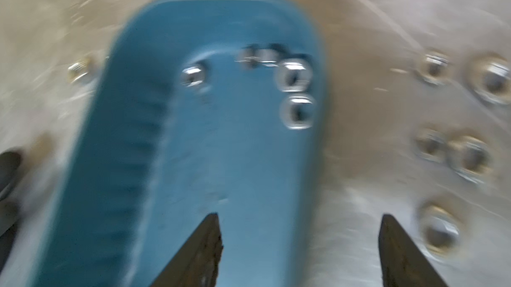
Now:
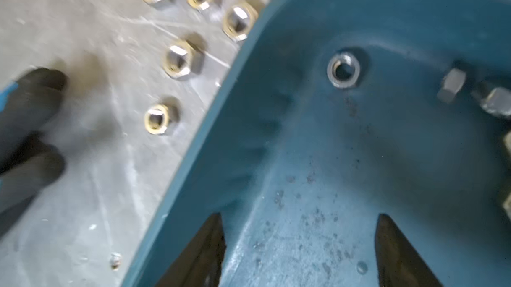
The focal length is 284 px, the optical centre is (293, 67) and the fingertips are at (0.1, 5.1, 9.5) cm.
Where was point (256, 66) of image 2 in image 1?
[117, 81]
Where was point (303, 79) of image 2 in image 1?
[171, 91]
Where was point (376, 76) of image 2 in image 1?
[216, 72]
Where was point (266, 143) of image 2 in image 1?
[151, 140]
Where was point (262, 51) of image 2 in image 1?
[116, 73]
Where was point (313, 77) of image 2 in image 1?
[177, 88]
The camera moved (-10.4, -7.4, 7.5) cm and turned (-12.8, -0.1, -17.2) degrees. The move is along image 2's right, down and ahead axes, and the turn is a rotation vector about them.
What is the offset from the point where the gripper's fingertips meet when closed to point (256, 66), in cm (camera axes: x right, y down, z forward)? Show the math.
In image 1: (117, 81)
Lens distortion: small
Without the rotation = (117, 81) rotated by (12.8, 0.1, 17.2) degrees = (125, -37)
Shift in x = 125 - 256 = -131 px
Pixels from centre = 125 - 293 = -168 px
Depth = (focal length * move right - pixels from centre * move ahead) / shift = (284 * (-10.4) - (-168) * 7.5) / (-131) = (-2953.6 - (-1260)) / (-131) = -1693.6 / (-131) = 12.9 cm
Right of the camera = (x - centre x) * depth / focal length = (256 - 293) * 12.9 / 284 = -1.7 cm
Down from the camera = (y - centre y) * depth / focal length = (66 - 67) * 12.9 / 284 = 0.0 cm
Offset = (right, down, depth) - fingertips = (-1.7, 0.0, 12.9) - (0.1, 5.1, 9.5) = (-1.8, -5.1, 3.4) cm
If I closed now, would that point be between the fingertips? no
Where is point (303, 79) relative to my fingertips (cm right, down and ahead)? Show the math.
In image 1: (171, 91)
Lens distortion: small
Without the rotation = (171, 91) rotated by (12.8, 0.1, 17.2) degrees = (177, -10)
Shift in x = 177 - 303 = -126 px
Pixels from centre = 177 - 293 = -116 px
Depth = (focal length * move right - pixels from centre * move ahead) / shift = (284 * (-10.4) - (-116) * 7.5) / (-126) = (-2953.6 - (-870)) / (-126) = -2083.6 / (-126) = 16.5 cm
Right of the camera = (x - centre x) * depth / focal length = (303 - 293) * 16.5 / 284 = 0.6 cm
Down from the camera = (y - centre y) * depth / focal length = (79 - 67) * 16.5 / 284 = 0.7 cm
Offset = (right, down, depth) - fingertips = (0.6, 0.7, 16.5) - (0.1, 5.1, 9.5) = (0.5, -4.4, 7.0) cm
If I closed now, would that point be between the fingertips? no
